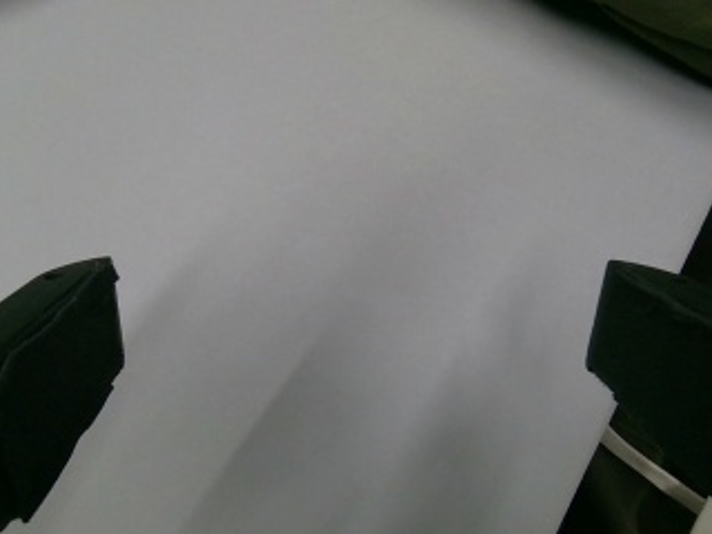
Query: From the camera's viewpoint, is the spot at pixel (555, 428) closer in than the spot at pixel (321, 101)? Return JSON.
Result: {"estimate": true}
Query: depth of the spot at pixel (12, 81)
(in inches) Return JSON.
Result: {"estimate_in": 8}
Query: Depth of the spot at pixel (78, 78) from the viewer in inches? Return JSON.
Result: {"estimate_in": 8}
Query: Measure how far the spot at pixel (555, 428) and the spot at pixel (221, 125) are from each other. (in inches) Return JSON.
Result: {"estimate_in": 6}
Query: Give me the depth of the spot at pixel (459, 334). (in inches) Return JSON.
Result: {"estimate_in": 6}
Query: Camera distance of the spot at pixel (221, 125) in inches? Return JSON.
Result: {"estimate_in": 8}
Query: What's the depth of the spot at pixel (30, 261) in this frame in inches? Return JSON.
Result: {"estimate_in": 7}
